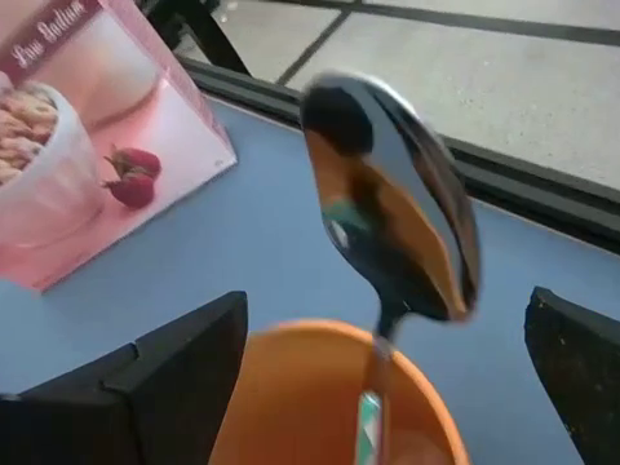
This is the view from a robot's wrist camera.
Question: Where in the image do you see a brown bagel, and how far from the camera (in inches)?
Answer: Brown bagel not visible

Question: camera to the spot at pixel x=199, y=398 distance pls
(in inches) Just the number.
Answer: 3.2

